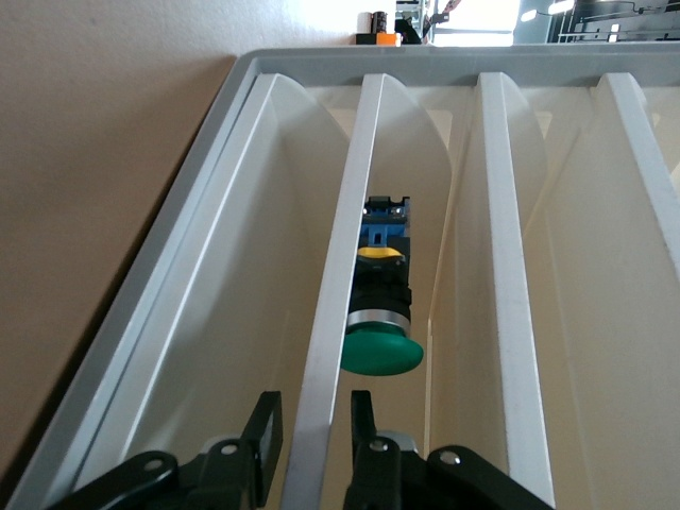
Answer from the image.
the depth at the spot at pixel (640,301)? 175 millimeters
the depth at the spot at pixel (554,390)? 248 millimeters
the depth at the spot at pixel (563,52)? 229 millimeters
the depth at the spot at pixel (627,221)? 190 millimeters
